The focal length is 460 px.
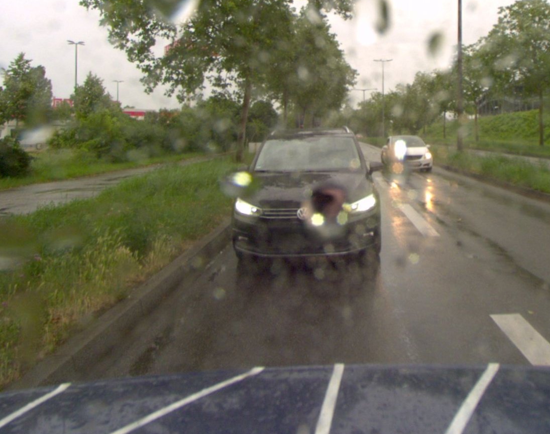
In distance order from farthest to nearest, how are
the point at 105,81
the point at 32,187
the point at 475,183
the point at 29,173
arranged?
1. the point at 105,81
2. the point at 29,173
3. the point at 32,187
4. the point at 475,183

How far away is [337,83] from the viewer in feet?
153

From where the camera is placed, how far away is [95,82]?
118ft

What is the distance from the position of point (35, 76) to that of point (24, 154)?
14.6m

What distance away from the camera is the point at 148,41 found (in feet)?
54.0

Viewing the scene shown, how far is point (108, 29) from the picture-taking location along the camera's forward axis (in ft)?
44.7

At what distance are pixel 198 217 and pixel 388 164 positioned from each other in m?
11.1

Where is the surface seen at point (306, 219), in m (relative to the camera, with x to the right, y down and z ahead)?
(0.38, 0.01, 4.98)

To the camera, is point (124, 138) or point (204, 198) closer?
point (204, 198)

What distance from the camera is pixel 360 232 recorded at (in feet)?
16.3

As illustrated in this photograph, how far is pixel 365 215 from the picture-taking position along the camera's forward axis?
5.21 m

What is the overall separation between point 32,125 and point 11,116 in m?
1.21

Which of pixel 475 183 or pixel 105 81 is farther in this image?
pixel 105 81

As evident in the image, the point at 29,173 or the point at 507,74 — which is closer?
the point at 29,173

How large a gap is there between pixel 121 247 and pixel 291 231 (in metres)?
2.10

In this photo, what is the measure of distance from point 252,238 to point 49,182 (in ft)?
44.1

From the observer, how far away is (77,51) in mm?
54059

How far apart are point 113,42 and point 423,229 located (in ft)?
36.4

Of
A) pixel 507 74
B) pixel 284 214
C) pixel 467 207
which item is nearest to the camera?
pixel 284 214

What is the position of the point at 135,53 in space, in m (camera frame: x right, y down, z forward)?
(-4.98, -5.96, 16.81)

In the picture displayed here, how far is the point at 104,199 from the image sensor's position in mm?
11415

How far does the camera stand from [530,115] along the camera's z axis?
68561mm

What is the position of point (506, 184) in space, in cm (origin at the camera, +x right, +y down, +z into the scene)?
(618, -79, 1141)
